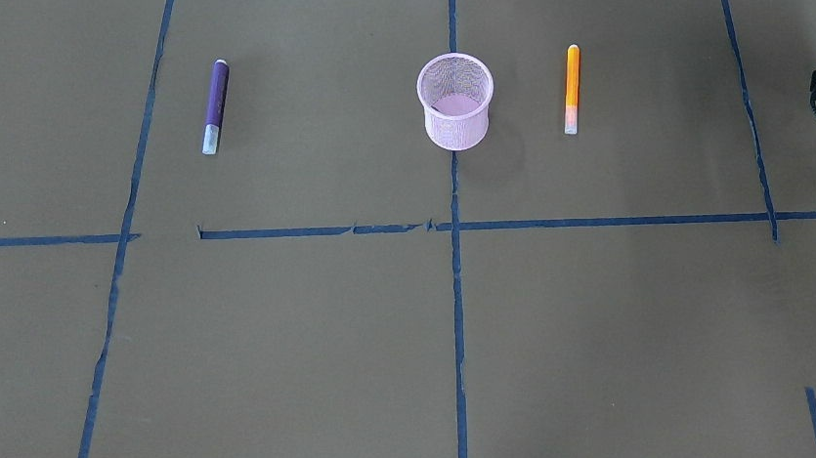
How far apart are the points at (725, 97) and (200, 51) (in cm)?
72.0
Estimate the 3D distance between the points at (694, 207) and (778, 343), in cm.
18.5
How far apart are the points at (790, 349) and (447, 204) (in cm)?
44.2
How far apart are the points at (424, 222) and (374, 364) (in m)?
0.176
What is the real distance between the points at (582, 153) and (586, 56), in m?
0.150
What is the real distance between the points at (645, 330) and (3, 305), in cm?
74.3
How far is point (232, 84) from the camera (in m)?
0.897
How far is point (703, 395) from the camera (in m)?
0.764
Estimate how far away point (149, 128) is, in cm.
87.5
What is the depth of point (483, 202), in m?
0.845
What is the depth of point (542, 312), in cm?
79.4
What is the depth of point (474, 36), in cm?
95.0
